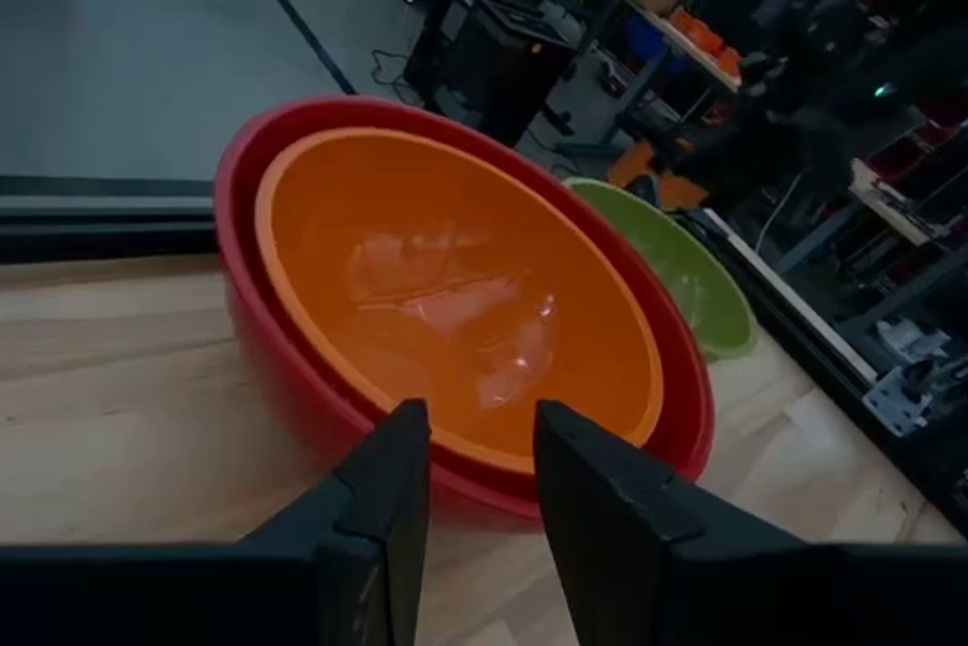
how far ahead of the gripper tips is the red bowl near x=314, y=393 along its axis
6.2cm.
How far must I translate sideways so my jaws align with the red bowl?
4.7cm left.
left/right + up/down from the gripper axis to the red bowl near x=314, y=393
4.7cm left / 2.3cm down.
